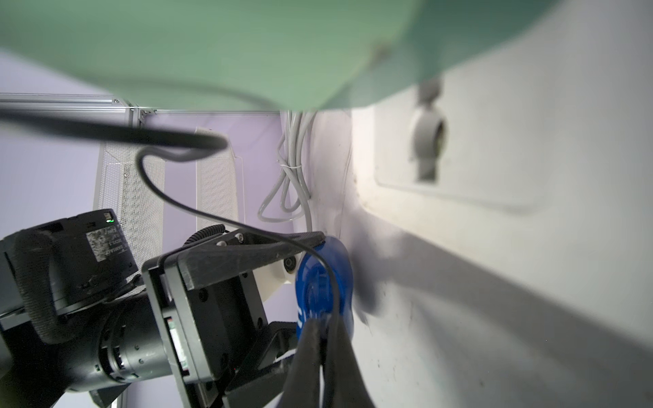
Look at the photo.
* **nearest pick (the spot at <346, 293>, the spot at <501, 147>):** The spot at <501, 147>
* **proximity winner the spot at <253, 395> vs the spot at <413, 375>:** The spot at <413, 375>
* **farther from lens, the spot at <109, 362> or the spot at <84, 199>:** The spot at <84, 199>
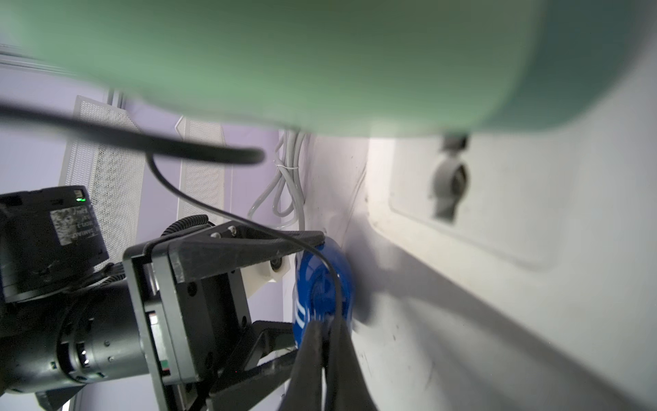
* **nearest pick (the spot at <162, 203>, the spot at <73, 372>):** The spot at <73, 372>
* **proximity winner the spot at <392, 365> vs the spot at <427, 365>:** The spot at <427, 365>
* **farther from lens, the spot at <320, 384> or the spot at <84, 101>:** The spot at <84, 101>
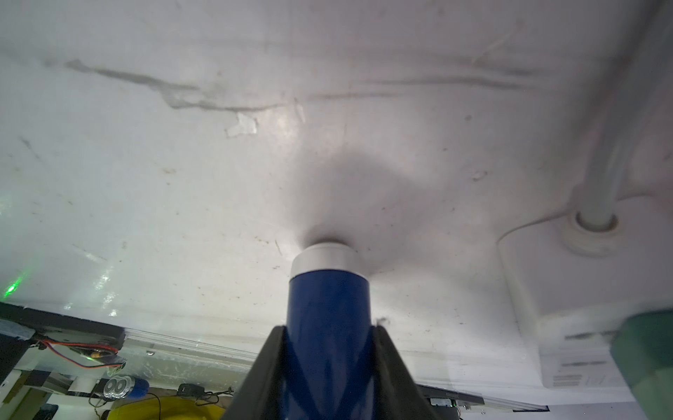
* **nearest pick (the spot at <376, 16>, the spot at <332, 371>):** The spot at <376, 16>
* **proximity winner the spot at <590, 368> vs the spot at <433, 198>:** The spot at <433, 198>
